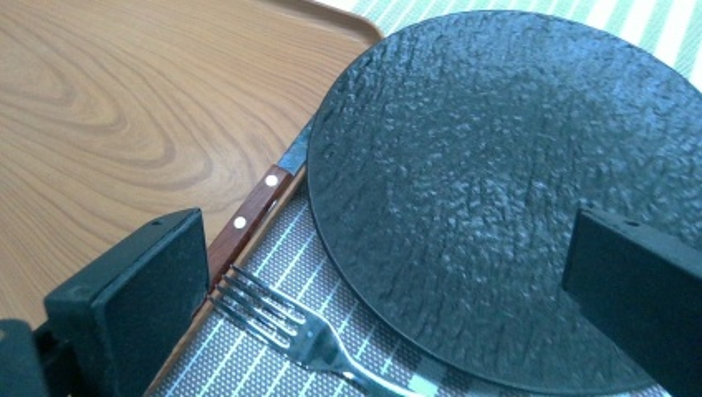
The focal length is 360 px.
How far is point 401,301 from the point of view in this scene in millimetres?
153

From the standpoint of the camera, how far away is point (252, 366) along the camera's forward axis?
163 mm

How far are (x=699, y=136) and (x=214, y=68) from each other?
0.279 meters

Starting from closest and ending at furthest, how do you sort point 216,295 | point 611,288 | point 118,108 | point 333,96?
1. point 611,288
2. point 216,295
3. point 333,96
4. point 118,108

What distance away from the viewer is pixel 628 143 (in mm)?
187

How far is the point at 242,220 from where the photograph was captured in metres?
0.180

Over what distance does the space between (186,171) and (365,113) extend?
10.8cm

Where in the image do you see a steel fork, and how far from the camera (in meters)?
[313, 334], 0.167 meters

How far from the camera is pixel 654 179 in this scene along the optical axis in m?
0.177

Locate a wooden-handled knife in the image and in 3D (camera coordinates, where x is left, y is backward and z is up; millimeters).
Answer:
(252, 210), at (49, -182, -7)

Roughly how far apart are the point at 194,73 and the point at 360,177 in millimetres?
143

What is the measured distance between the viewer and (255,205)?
183mm

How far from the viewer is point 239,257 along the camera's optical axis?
177 millimetres

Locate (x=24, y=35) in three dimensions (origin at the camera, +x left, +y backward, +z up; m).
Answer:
(0.243, -0.267, 0.121)

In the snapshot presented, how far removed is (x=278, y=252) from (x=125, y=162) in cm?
11.1

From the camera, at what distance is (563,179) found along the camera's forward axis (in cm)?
18.4

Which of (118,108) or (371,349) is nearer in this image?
(371,349)

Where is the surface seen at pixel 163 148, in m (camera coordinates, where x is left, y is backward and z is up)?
(0.112, -0.214, 0.030)

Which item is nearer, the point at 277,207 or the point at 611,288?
the point at 611,288
